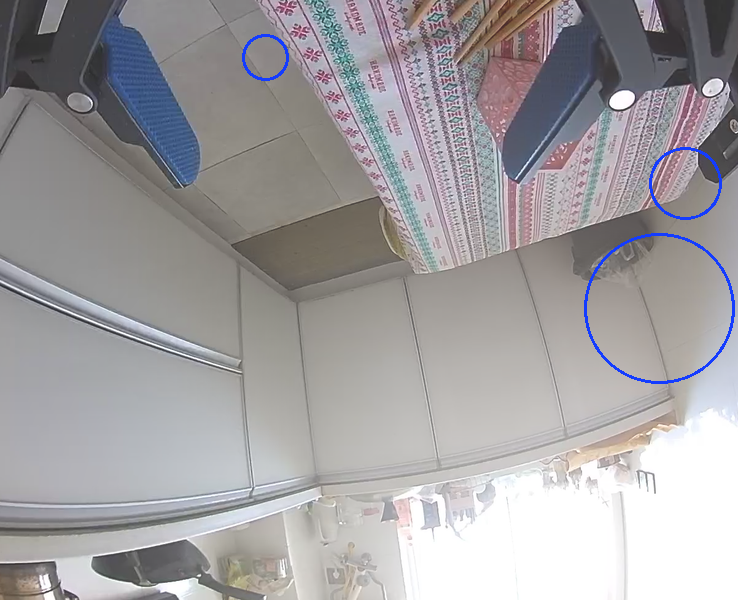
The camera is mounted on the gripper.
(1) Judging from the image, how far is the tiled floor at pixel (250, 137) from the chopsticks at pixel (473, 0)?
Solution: 61.6 cm
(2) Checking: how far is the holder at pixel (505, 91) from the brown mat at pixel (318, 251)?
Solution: 98.4 cm
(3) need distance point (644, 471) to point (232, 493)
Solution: 151.7 cm
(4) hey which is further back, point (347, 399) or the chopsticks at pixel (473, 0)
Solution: point (347, 399)
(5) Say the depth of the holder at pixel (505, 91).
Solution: 30.6 cm
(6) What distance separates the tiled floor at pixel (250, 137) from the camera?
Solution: 74.1 cm
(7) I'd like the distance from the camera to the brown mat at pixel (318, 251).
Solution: 124.2 cm
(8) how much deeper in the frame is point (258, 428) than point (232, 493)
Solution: 19.3 cm
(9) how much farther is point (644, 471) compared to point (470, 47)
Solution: 82.2 cm
